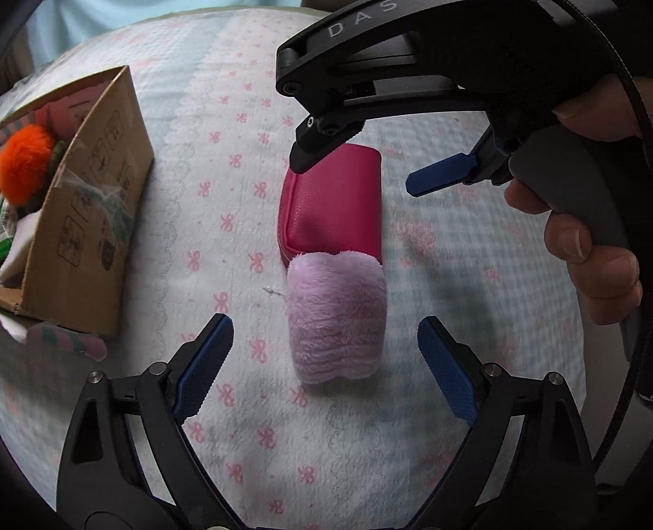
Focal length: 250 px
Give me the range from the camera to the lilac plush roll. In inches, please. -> 4.3
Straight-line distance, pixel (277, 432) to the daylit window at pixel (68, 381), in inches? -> no daylit window in this image
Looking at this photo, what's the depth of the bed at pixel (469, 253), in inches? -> 8.1
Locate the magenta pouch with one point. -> (335, 208)
